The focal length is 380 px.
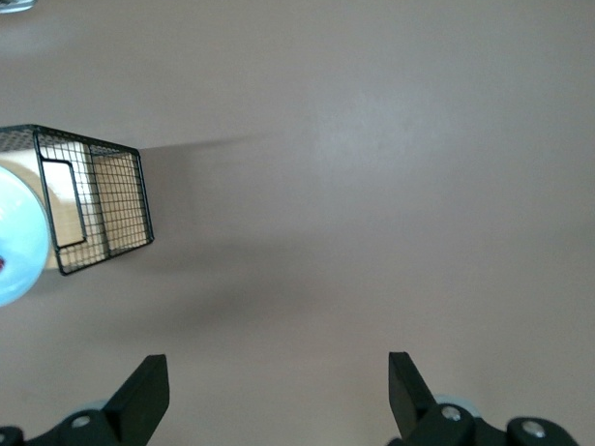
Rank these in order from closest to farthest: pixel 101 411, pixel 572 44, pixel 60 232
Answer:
pixel 101 411 → pixel 60 232 → pixel 572 44

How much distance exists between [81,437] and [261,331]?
22.43 inches

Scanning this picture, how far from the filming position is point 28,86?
24.19 inches

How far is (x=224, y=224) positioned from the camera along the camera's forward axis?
0.632 m

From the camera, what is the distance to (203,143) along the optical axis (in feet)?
2.029

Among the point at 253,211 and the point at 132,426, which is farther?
the point at 253,211

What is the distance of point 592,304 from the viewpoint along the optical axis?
2.081 feet

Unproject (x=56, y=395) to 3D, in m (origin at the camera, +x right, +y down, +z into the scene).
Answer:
(-0.433, 0.309, 0.672)

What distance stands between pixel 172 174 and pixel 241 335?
0.979 ft

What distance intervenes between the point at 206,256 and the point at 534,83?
611mm

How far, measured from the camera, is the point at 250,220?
63.1cm

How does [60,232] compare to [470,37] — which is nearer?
[60,232]

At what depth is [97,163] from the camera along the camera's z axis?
0.496m

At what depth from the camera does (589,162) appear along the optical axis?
60.8cm

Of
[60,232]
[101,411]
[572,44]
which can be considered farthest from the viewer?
[572,44]

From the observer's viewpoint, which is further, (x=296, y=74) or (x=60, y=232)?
(x=296, y=74)

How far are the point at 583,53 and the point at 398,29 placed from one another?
0.302 meters

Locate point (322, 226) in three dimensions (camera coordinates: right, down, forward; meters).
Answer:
(0.042, 0.007, 0.629)

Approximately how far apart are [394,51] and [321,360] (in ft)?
1.745

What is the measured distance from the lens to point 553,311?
2.090 ft

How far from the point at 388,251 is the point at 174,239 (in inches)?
14.27

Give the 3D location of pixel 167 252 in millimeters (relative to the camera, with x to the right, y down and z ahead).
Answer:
(-221, 51, 640)

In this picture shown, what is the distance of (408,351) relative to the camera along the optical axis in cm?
65.0
